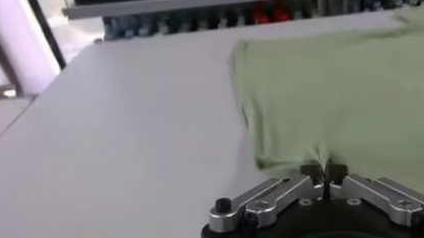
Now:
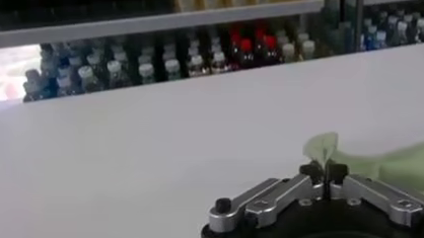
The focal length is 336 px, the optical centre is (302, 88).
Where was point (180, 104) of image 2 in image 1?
[198, 44]
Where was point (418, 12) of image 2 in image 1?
out of view
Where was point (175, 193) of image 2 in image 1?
[188, 86]
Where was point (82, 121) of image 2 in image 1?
[135, 51]
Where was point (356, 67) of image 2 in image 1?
[328, 24]
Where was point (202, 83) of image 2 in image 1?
[215, 33]
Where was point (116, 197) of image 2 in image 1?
[153, 86]
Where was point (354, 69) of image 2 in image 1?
[326, 26]
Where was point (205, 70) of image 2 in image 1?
hidden
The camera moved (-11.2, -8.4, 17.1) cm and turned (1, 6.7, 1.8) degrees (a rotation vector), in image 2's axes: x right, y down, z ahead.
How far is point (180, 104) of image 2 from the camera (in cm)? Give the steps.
Match in image 1: (198, 44)
Lens distortion: small
With the camera's turn undone = (198, 44) rotated by (-1, -6.7, -1.8) degrees = (152, 52)
Shift in y = 52 − 104 = -52 px
Pixels from centre = 52 − 88 = -36 px
Depth = (focal length × move down − pixels from centre × move ahead) ÷ shift = (336 × (-8.4) − (-36) × 17.1) ÷ (-52) = (-2822.4 − (-615.6)) ÷ (-52) = -2206.8 ÷ (-52) = 42.4 cm
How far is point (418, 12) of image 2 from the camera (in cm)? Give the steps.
Match in image 1: out of view, so can't triangulate
Depth by eye ≈ 135.8 cm
